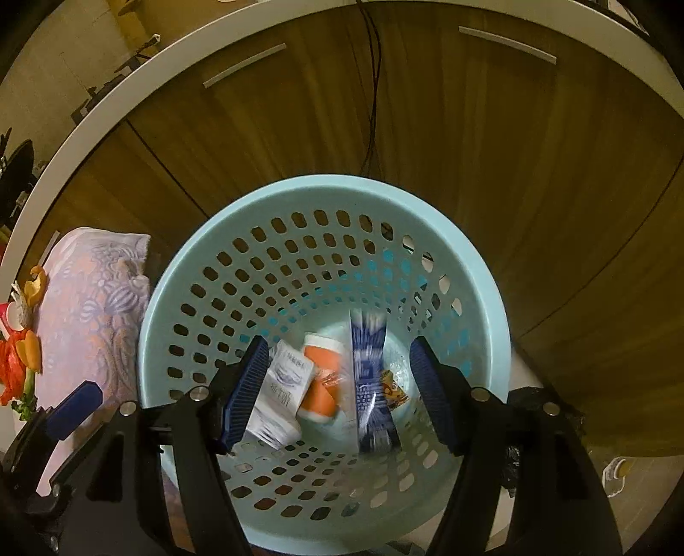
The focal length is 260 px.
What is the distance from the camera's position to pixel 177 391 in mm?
186

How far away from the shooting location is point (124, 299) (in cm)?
16.7

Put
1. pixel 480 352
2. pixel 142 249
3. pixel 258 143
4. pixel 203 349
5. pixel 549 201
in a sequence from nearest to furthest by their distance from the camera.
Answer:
pixel 480 352, pixel 203 349, pixel 142 249, pixel 549 201, pixel 258 143

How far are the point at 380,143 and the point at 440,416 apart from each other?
58.2cm

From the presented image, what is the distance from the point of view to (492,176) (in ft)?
1.228

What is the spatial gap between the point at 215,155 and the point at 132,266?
262 millimetres

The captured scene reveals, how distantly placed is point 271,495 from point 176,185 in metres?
0.466

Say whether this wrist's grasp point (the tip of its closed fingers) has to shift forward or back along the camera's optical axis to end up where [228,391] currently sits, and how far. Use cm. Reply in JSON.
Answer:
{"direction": "back", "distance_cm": 5.3}

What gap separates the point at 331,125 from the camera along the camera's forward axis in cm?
45.7

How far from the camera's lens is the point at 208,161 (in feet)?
1.253

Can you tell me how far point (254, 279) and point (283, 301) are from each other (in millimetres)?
57

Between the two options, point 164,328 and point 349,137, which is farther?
point 349,137

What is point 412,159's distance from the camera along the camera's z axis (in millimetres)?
550

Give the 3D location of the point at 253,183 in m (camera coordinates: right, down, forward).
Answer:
(-0.171, -0.185, 0.468)

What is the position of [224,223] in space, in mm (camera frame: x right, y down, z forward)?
(-102, -48, 210)

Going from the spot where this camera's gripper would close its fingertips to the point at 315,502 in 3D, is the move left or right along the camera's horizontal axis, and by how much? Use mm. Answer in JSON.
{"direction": "left", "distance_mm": 21}

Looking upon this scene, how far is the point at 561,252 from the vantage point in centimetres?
31.1

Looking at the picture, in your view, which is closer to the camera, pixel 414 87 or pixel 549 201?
pixel 549 201

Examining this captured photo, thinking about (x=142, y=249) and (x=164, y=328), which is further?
(x=142, y=249)

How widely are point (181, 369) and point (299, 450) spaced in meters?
0.160

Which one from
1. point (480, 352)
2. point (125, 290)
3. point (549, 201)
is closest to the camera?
point (480, 352)

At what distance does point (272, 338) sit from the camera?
0.332m

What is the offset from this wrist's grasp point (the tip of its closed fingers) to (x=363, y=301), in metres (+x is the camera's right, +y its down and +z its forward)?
(0.027, -0.008, 0.201)

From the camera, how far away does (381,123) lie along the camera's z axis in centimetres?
49.1

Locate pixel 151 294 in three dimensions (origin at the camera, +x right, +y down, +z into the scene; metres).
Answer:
(-0.176, 0.015, 0.197)

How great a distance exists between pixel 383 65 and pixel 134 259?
51.8 centimetres

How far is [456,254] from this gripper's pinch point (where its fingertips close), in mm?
85
